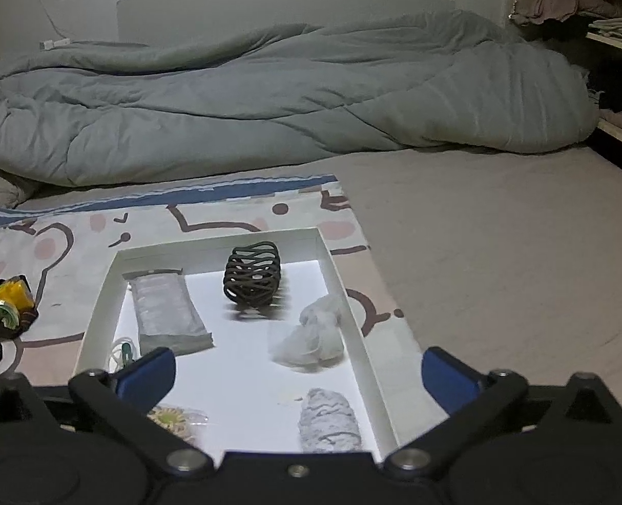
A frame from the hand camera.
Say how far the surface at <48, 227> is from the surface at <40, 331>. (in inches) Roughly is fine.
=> approx. 9 in
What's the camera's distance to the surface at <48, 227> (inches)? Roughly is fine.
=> approx. 21 in
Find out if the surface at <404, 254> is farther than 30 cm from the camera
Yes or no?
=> yes
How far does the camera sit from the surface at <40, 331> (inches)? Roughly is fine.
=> approx. 15 in
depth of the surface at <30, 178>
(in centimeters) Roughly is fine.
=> approx. 66 cm
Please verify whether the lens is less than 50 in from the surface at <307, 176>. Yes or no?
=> yes
